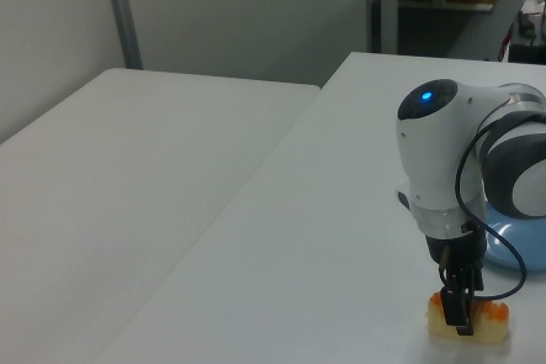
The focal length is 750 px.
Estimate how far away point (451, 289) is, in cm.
94.6
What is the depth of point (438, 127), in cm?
81.2
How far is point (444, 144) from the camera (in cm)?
82.3
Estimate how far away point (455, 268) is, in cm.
94.7
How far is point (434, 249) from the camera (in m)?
0.94
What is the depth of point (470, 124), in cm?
83.1
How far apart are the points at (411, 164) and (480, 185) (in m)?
0.10
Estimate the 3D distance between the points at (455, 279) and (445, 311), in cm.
4.3
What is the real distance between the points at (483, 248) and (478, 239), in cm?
2.0
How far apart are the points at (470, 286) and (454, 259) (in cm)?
5.7
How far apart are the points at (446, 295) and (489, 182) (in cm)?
20.4
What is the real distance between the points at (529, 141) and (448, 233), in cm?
17.8
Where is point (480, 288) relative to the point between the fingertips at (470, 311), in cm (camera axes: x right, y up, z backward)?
1.9, 3.2, -2.0
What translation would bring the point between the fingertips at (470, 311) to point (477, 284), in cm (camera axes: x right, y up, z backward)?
1.4, 3.7, -1.7
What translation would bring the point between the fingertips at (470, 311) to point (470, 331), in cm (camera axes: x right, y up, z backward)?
-0.9, -2.3, 4.0
